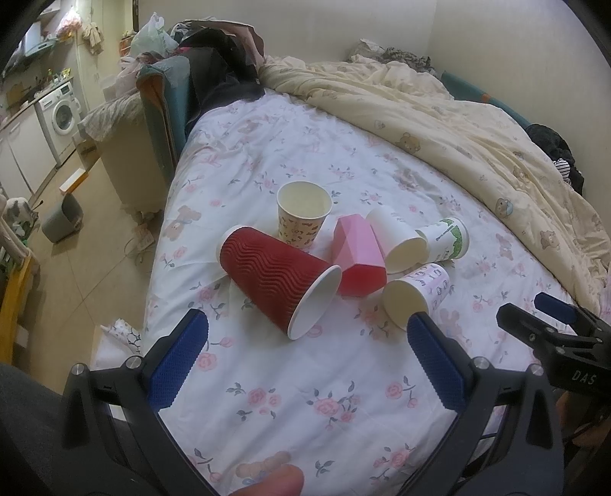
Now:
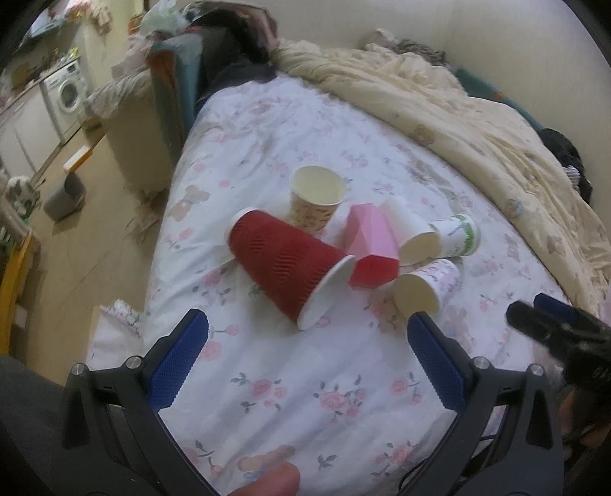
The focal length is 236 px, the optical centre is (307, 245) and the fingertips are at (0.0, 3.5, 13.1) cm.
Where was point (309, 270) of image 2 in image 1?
[297, 282]
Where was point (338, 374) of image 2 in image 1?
[332, 381]
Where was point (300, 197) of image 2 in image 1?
[287, 212]
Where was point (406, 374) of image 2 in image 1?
[401, 379]
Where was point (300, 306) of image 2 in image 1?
[289, 317]
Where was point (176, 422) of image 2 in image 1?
[176, 429]
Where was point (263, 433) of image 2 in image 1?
[260, 440]
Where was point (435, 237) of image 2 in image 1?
[422, 242]
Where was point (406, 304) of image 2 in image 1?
[396, 310]
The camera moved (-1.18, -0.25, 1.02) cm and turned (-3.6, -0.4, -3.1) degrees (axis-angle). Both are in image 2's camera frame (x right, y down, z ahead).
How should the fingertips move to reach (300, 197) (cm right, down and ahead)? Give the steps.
Match in image 1: (287, 212)
Lens distortion: small
Corrected for the turn = (287, 212) rotated by (3.6, 0.4, 3.1) degrees = (291, 196)
Parallax in x = 291 − 300 = -9 px, too small to triangulate
Depth by eye ≈ 25.8 cm
Right of the camera = (x − centre x) × depth / focal length = (300 − 307) × 25.8 / 236 = -0.8 cm
Down from the camera = (y − centre y) × depth / focal length = (197 − 245) × 25.8 / 236 = -5.2 cm
Offset = (right, down, depth) − fingertips = (-0.8, -5.2, 25.8) − (0.0, 3.5, 13.1) = (-0.8, -8.7, 12.7) cm
Would the fingertips close on that exact spot? no
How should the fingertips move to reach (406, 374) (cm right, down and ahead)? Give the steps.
Match in image 1: (401, 379)
Lens distortion: too large to triangulate
Depth by eye ≈ 22.0 cm
Right of the camera ≈ 11.3 cm
Down from the camera ≈ 14.7 cm
Offset = (right, down, depth) − fingertips = (11.3, 14.7, 22.0) − (0.0, 3.5, 13.1) = (11.3, 11.2, 8.9) cm
Would the fingertips close on that exact spot? no
